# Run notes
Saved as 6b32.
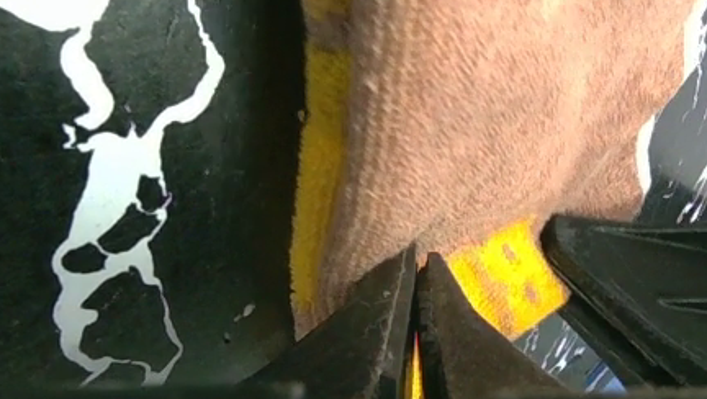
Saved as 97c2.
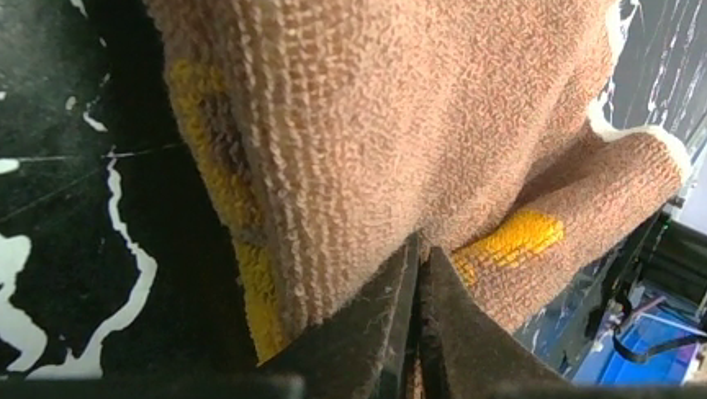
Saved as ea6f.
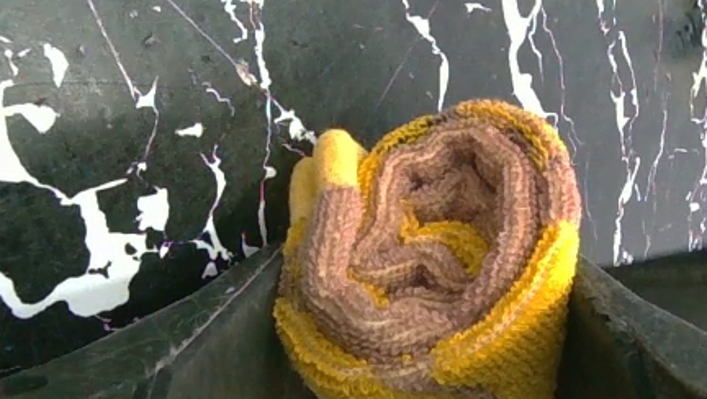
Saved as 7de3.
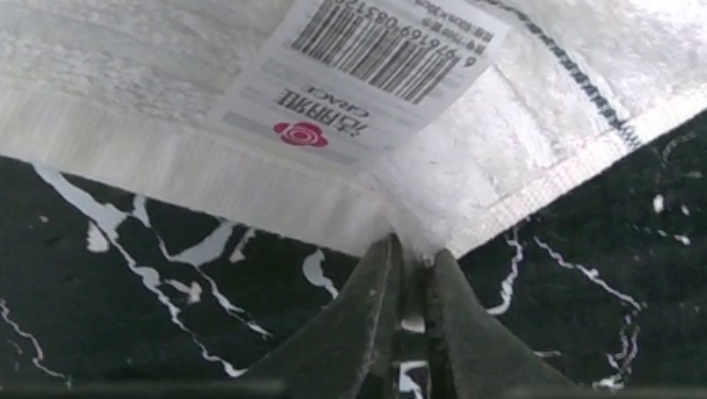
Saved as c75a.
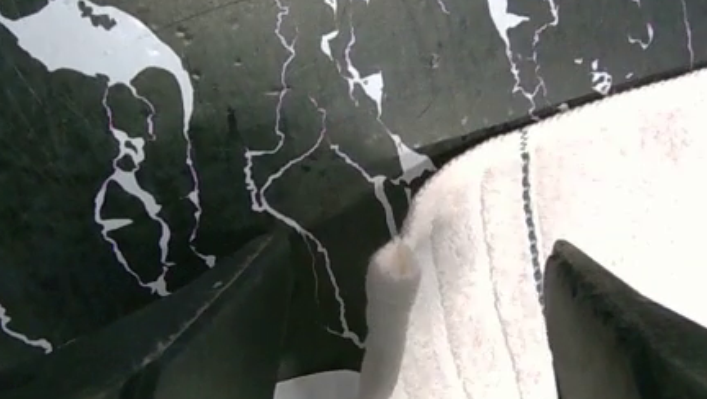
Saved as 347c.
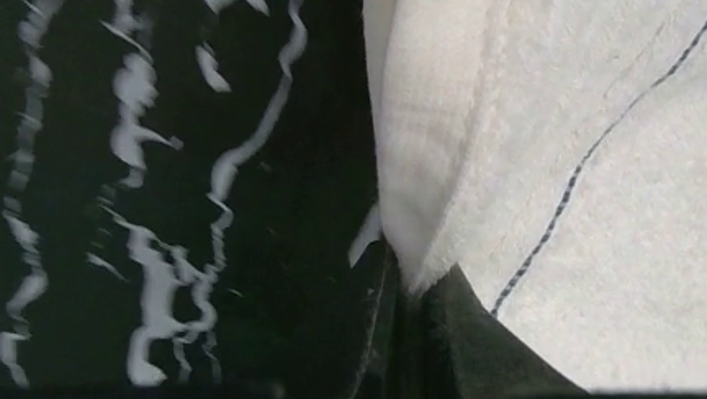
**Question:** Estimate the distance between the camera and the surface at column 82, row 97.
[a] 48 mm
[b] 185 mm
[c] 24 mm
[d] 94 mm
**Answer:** b

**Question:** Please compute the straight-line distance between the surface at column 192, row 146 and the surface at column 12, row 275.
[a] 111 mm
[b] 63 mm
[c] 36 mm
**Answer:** b

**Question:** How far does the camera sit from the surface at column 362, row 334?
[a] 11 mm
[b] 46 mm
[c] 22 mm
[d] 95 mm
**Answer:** d

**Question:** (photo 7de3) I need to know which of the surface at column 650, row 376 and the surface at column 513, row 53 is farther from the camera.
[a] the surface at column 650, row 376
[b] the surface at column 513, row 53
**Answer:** a

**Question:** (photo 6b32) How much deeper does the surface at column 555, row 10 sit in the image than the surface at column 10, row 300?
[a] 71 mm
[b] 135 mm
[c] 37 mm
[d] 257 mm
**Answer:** c

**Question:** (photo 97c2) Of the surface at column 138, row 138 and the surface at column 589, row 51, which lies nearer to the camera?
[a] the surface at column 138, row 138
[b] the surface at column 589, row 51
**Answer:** a

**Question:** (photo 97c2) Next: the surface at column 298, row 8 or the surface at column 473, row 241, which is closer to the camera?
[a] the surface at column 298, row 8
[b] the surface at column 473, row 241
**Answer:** a

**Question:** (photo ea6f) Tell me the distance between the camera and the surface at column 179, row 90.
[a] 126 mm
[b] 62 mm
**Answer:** a

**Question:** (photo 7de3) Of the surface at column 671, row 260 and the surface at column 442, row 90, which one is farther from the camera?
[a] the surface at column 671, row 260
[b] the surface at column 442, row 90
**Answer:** a

